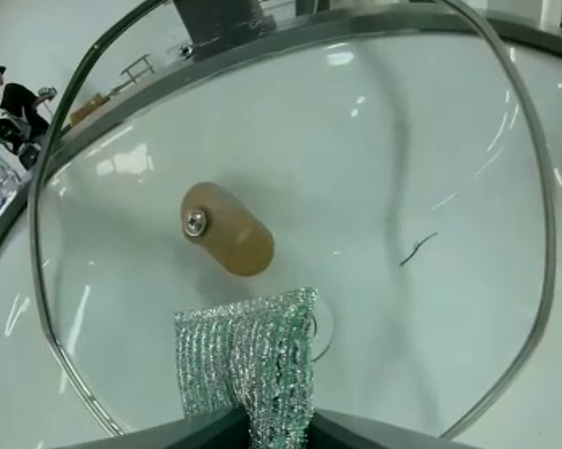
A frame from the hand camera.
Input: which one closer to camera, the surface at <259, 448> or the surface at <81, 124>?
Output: the surface at <259, 448>
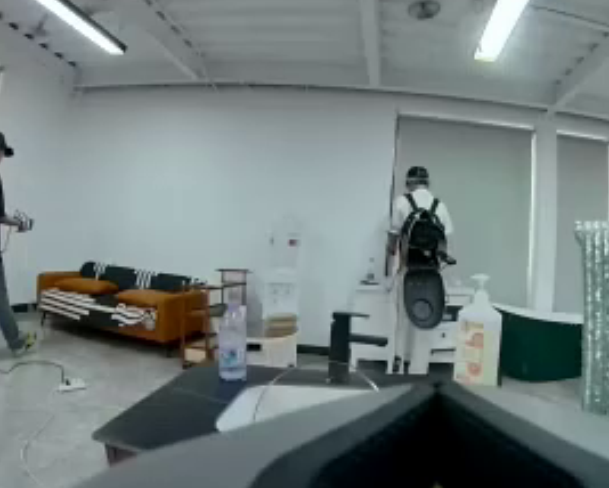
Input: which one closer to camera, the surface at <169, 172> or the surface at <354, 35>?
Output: the surface at <354, 35>
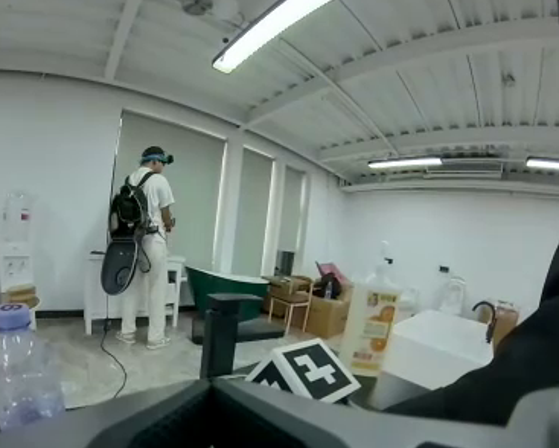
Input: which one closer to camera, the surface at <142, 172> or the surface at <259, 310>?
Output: the surface at <142, 172>
